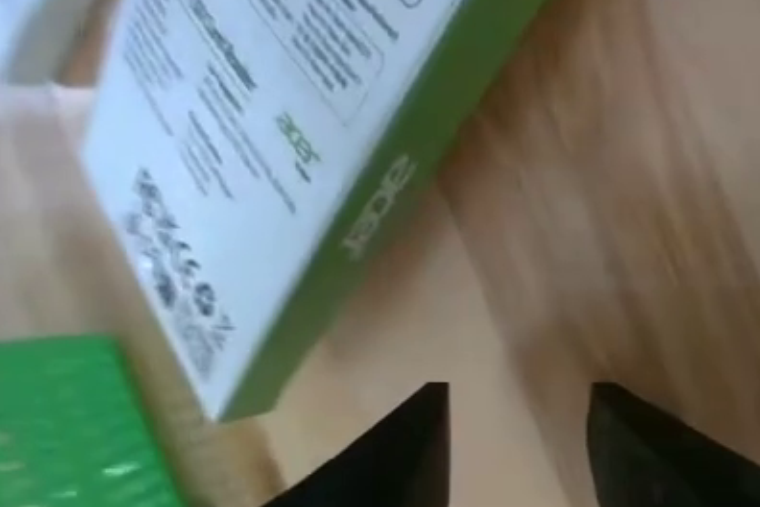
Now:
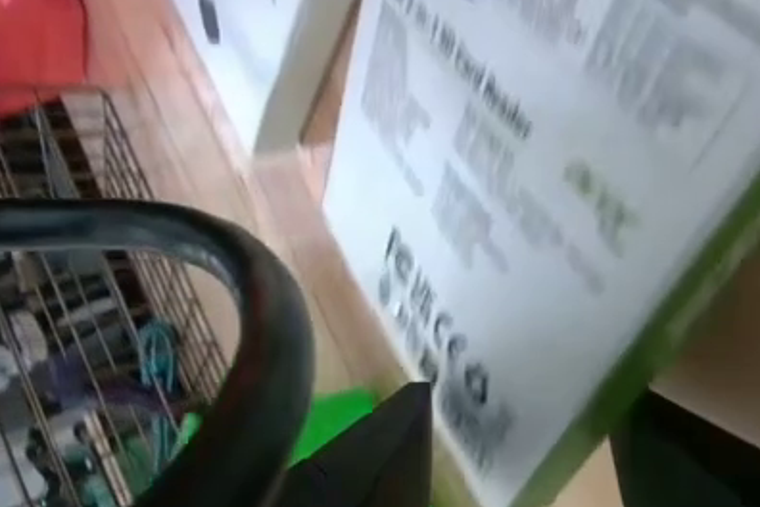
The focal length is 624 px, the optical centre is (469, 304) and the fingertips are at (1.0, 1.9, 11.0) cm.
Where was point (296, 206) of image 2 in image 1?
[48, 147]
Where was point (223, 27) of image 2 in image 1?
out of view
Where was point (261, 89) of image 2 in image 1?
[15, 12]
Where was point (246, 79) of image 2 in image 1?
out of view
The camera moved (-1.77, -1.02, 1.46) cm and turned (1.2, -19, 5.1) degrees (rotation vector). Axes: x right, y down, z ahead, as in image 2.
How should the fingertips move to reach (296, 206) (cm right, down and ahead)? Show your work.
In image 1: (48, 147)
Lens distortion: too large to triangulate
Depth by eye ≈ 20.8 cm
Right of the camera = (x - centre x) * depth / focal length = (296 - 469) * 20.8 / 624 = -5.8 cm
Down from the camera = (y - centre y) * depth / focal length = (206 - 304) * 20.8 / 624 = -3.3 cm
Offset = (right, down, depth) - fingertips = (-5.8, -3.3, 20.8) - (1.0, 1.9, 11.0) = (-6.8, -5.2, 9.8) cm
Would closing now pinch that exact spot? no
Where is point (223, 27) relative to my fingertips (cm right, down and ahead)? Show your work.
In image 1: out of view, so can't triangulate
Depth by eye ≈ 17.3 cm
Right of the camera = (x - centre x) * depth / focal length = (223 - 469) * 17.3 / 624 = -6.8 cm
Down from the camera = (y - centre y) * depth / focal length = (27 - 304) * 17.3 / 624 = -7.7 cm
Offset = (right, down, depth) - fingertips = (-6.8, -7.7, 17.3) - (1.0, 1.9, 11.0) = (-7.8, -9.6, 6.3) cm
Would closing now pinch that exact spot? no
